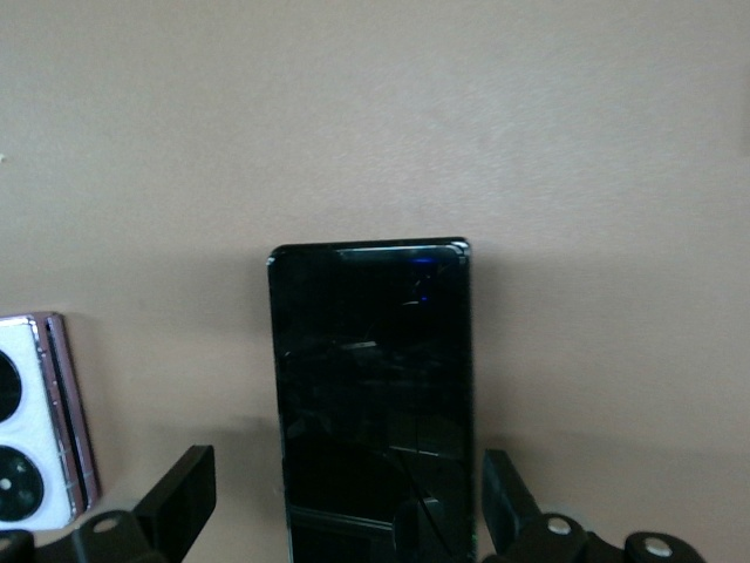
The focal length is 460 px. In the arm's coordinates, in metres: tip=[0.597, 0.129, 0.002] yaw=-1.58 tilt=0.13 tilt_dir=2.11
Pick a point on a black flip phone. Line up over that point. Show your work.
Black flip phone: pixel (370, 317)
Where the gripper would land: (350, 458)
Error right in the picture ≈ 0.010 m
Error up in the picture ≈ 0.053 m
Picture right, in the arm's axes = (cos(yaw), sin(yaw)) = (cos(-1.58), sin(-1.58)) = (-0.009, -1.000)
Picture up, in the arm's axes = (-sin(yaw), cos(yaw)) = (1.000, -0.009)
Move = error right × picture right + error up × picture up = 0.010 × (-0.009, -1.000) + 0.053 × (1.000, -0.009) = (0.053, -0.010) m
Target = tip + move = (0.597, 0.129) + (0.053, -0.010) = (0.650, 0.119) m
Distance to move = √(0.053² + (-0.010)²) = 0.054 m
Already lined up (within 0.02 m)? 0.054 ≥ 0.02, so no
